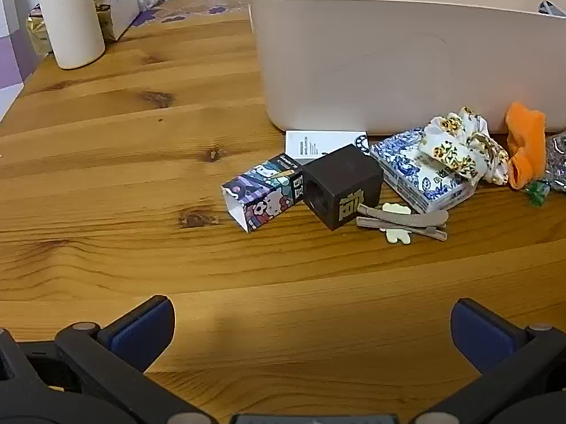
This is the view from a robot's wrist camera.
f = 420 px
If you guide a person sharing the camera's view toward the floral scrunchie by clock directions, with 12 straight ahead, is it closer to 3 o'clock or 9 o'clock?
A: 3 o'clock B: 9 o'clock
A
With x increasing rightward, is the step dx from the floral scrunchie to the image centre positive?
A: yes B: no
B
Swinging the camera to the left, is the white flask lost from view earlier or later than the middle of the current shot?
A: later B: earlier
A
